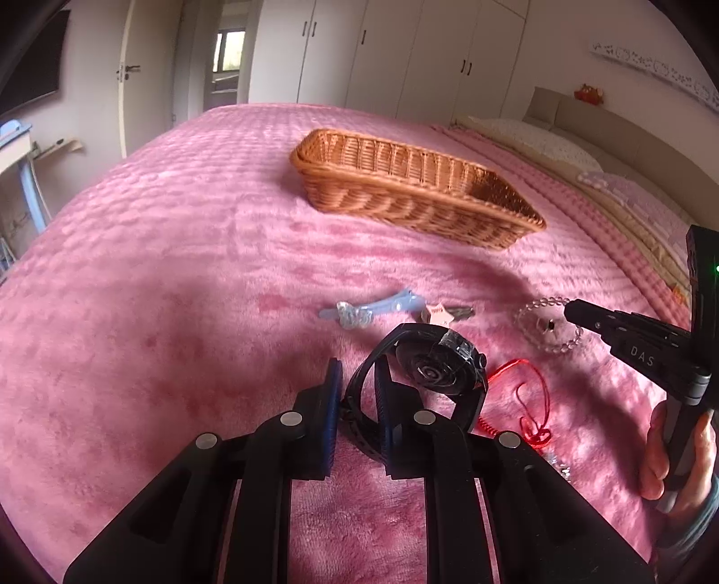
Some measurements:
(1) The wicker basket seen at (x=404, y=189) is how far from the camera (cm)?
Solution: 23.2cm
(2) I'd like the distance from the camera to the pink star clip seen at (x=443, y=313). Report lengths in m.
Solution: 0.192m
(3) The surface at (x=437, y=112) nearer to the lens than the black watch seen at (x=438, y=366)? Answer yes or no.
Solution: no
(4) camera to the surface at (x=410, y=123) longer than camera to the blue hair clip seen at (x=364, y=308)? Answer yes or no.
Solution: yes
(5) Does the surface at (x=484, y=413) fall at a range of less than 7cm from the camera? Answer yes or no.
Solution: no
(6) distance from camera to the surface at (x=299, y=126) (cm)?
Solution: 63.0cm
